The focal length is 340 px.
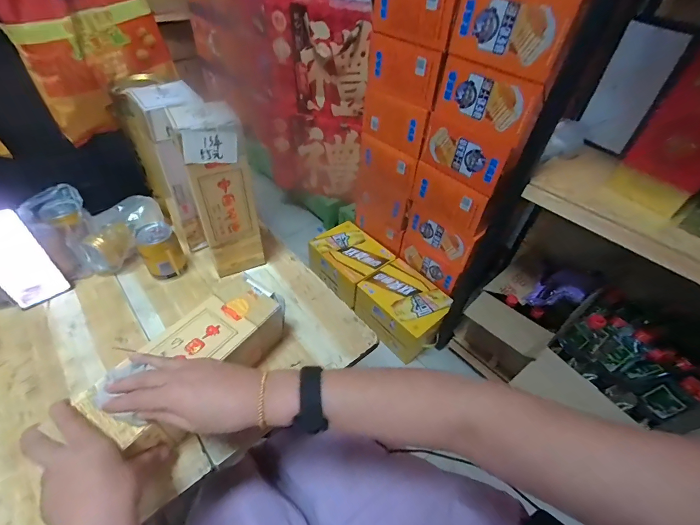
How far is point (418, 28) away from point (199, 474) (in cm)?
94.7

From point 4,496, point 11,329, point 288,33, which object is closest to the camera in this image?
point 4,496

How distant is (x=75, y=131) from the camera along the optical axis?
61.4 centimetres

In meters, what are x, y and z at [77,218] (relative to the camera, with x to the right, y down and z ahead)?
(-0.483, -0.077, 0.597)

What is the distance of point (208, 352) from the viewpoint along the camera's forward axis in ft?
1.405

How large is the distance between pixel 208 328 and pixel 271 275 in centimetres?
21.0

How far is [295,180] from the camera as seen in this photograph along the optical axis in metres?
1.562

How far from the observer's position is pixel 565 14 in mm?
567

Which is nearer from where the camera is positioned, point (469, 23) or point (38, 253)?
point (38, 253)

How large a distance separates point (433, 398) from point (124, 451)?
0.321 m

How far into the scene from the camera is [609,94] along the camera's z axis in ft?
2.342

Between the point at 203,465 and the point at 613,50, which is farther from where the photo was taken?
the point at 613,50

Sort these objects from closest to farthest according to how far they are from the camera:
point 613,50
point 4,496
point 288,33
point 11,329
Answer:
point 4,496, point 11,329, point 613,50, point 288,33

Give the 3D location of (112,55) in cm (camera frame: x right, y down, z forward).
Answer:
(-42.0, -36.5, 59.6)

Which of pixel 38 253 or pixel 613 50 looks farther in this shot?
pixel 613 50

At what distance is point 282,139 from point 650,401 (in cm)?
142.2

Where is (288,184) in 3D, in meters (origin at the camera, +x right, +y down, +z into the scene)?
(-0.292, -0.370, 1.612)

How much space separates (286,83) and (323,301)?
3.220 ft

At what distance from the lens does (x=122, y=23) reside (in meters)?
0.590

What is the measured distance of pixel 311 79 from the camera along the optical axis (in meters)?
1.189

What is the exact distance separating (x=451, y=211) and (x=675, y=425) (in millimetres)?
669

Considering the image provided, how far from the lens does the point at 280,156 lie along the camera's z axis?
4.978ft

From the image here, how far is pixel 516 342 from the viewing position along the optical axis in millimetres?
810
